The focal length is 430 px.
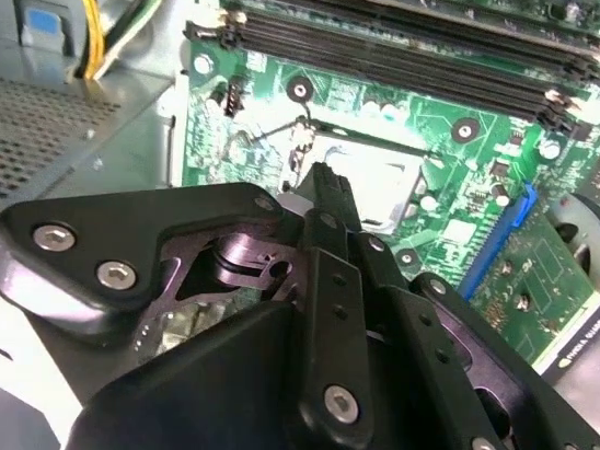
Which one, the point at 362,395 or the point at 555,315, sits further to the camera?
the point at 555,315

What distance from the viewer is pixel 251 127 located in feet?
0.664

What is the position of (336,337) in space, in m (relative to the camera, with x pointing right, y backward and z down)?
(0.006, -0.077, 0.020)

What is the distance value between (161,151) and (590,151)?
0.197 m

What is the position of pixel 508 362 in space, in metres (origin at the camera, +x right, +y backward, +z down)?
(0.049, -0.102, 0.032)

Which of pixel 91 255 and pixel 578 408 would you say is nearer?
pixel 91 255

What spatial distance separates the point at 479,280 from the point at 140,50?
20.0 cm

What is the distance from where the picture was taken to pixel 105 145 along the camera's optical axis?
0.145 m

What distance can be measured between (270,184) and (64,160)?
105mm

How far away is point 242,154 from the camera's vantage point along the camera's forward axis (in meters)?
0.211

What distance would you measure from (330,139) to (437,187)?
0.191 feet

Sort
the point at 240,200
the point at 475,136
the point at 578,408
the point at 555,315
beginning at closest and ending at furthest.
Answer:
the point at 240,200
the point at 555,315
the point at 475,136
the point at 578,408

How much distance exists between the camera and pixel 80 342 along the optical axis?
0.068 m

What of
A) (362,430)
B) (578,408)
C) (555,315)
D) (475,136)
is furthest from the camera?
(578,408)

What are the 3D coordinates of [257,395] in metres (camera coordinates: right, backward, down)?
(-0.007, -0.067, 0.027)

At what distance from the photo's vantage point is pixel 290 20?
170 mm

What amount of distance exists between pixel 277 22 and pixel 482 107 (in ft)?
0.302

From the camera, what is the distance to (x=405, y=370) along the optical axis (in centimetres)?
8.5

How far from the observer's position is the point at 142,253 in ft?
0.253

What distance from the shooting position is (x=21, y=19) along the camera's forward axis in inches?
7.62

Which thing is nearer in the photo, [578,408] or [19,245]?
[19,245]

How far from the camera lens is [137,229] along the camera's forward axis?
8.2 cm

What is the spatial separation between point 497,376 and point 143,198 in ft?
0.293
